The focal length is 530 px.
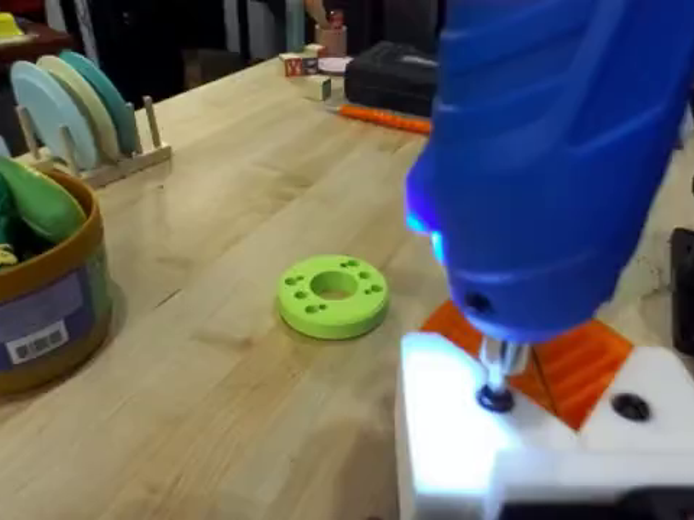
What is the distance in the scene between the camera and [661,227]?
22.05 inches

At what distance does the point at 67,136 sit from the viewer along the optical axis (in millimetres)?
542

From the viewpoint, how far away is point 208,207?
0.551 m

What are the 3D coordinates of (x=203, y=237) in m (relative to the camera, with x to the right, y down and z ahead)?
(-0.135, -0.021, 0.506)

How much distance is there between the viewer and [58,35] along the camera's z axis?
4.813ft

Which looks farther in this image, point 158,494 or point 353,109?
point 353,109

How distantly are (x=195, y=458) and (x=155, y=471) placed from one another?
22mm

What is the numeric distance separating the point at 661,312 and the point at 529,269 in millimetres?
399

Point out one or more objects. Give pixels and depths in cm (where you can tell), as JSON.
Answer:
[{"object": "vegetable", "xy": [38, 195], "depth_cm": 35.7}, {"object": "white holder", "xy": [555, 432]}, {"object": "bucket", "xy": [15, 289], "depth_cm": 30.2}, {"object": "lime-green disc", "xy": [333, 295], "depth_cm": 43.5}]

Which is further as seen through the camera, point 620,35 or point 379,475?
point 379,475

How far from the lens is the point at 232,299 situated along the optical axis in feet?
1.425

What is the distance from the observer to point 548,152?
10.5 cm

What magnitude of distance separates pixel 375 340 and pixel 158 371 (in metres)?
0.155

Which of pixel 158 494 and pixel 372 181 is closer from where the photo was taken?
pixel 158 494

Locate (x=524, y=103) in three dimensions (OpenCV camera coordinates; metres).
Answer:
(0.037, -0.032, 0.107)

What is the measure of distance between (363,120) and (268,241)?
34.0 centimetres

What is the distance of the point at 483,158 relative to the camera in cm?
11.3

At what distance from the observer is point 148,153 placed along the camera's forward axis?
2.006 feet
